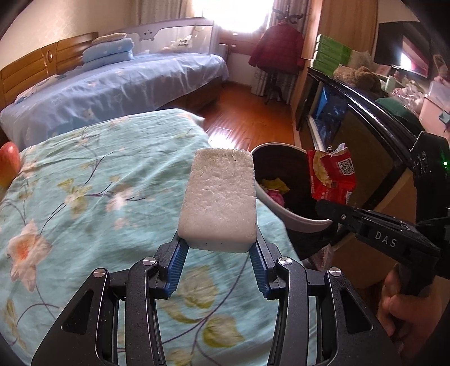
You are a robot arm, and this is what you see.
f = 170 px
If you rotated the image a full 360 degrees, which side of the red wrapper would the white foam block seen at (218, 216) be on, right or left?
left
Turned a quarter turn counterclockwise, would the white foam block seen at (218, 216) sit above the red wrapper in the picture?
no
